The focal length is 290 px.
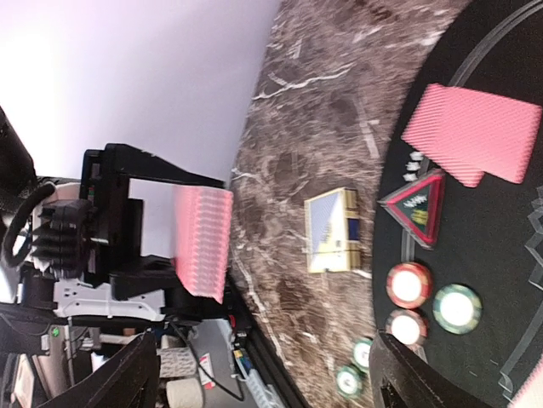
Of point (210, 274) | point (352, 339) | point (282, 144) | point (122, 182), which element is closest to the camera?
point (210, 274)

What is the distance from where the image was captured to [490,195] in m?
0.18

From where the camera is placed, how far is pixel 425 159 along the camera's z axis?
0.24 metres

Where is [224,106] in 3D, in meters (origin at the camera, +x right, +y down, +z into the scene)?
(-0.103, -0.215, 0.610)

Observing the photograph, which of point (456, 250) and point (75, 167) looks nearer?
point (456, 250)

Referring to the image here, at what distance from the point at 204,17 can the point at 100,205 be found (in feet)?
1.70

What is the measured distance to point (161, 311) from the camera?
1.476 feet

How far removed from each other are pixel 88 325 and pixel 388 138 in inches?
32.64

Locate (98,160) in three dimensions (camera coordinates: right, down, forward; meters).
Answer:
(-0.120, -0.030, 0.177)

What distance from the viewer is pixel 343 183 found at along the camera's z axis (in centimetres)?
33.8

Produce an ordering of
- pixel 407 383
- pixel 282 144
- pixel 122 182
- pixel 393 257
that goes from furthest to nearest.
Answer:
pixel 282 144, pixel 393 257, pixel 122 182, pixel 407 383

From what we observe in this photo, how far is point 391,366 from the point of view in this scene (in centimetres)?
7.6

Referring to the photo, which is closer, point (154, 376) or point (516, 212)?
point (154, 376)

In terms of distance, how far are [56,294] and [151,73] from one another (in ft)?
1.48

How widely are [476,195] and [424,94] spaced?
0.11 m

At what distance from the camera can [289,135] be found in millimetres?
449

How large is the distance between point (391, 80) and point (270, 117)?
26.6 centimetres

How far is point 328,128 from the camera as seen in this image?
0.37 meters

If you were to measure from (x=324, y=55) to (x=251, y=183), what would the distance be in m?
0.27

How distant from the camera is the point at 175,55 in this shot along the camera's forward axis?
0.52 meters

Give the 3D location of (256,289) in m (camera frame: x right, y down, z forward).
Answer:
(-0.025, 0.147, 0.489)

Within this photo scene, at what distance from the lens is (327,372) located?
0.32m

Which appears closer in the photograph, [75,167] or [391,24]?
[391,24]
